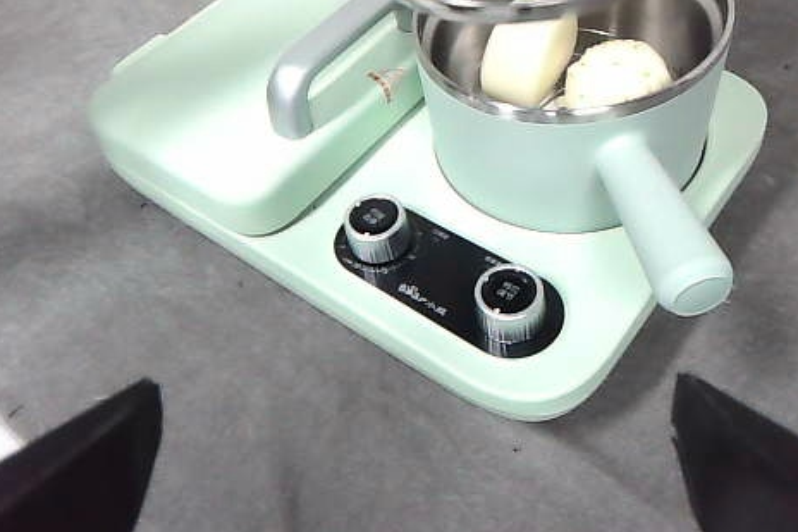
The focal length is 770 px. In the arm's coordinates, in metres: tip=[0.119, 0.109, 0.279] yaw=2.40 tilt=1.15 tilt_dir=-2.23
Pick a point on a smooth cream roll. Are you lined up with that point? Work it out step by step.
Smooth cream roll: pixel (527, 59)
Spot straight below the gripper: below the image
Gap right in the image: about 0.033 m
Gap up in the image: about 0.275 m
Image right, in the arm's axes = (cos(yaw), sin(yaw)) = (cos(2.40), sin(2.40)) = (-0.737, 0.675)
Image up, in the arm's axes = (-sin(yaw), cos(yaw)) = (-0.675, -0.737)
Move = gap right * image right + gap up * image up = 0.033 * (-0.737, 0.675) + 0.275 * (-0.675, -0.737) = (-0.210, -0.180) m
New position = tip + move = (0.119, 0.109) + (-0.210, -0.180) = (-0.091, -0.071) m
Length of the move = sqrt((-0.210)^2 + (-0.180)^2) = 0.277 m
Lined up (within 0.02 m)? 0.277 >= 0.02, so no
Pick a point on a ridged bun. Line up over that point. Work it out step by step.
Ridged bun: pixel (621, 71)
Spot straight below the gripper: below the image
Gap right in the image: about 0.078 m
Gap up in the image: about 0.255 m
Image right, in the arm's axes = (cos(yaw), sin(yaw)) = (cos(2.40), sin(2.40)) = (-0.737, 0.675)
Image up, in the arm's axes = (-sin(yaw), cos(yaw)) = (-0.675, -0.737)
Move = gap right * image right + gap up * image up = 0.078 * (-0.737, 0.675) + 0.255 * (-0.675, -0.737) = (-0.230, -0.135) m
New position = tip + move = (0.119, 0.109) + (-0.230, -0.135) = (-0.111, -0.026) m
Length of the move = sqrt((-0.230)^2 + (-0.135)^2) = 0.267 m
Already lined up (within 0.02 m)? 0.267 >= 0.02, so no
